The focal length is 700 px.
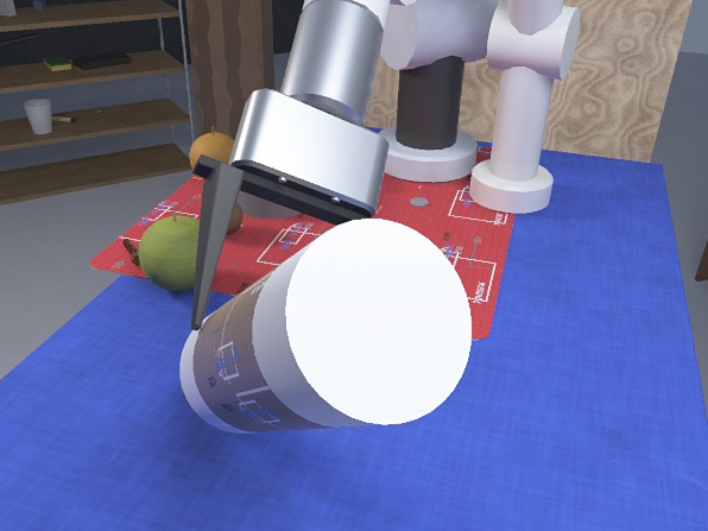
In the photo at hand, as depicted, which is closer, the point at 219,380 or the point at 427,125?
the point at 219,380

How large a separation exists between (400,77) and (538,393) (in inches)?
18.56

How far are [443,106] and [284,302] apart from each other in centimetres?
66.5

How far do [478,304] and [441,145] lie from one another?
303mm

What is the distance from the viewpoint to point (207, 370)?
13.53 inches

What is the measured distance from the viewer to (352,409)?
0.24 metres

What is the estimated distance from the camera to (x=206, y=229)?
384 mm

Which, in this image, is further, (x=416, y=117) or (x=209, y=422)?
(x=416, y=117)

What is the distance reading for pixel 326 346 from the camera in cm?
24.3

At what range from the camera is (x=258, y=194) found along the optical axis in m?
0.41

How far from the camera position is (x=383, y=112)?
1.26 meters

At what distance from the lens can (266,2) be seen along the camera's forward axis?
2328 mm

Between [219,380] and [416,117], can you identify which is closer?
[219,380]

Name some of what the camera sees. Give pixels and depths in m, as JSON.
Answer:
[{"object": "bottle", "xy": [334, 336], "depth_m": 0.246}]

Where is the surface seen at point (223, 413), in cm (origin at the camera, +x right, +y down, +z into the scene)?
(-6.6, 7.6, 35.5)

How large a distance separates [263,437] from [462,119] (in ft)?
2.82

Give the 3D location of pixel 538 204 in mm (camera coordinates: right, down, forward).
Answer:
(213, -70, 811)

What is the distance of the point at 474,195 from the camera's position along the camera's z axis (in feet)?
2.73
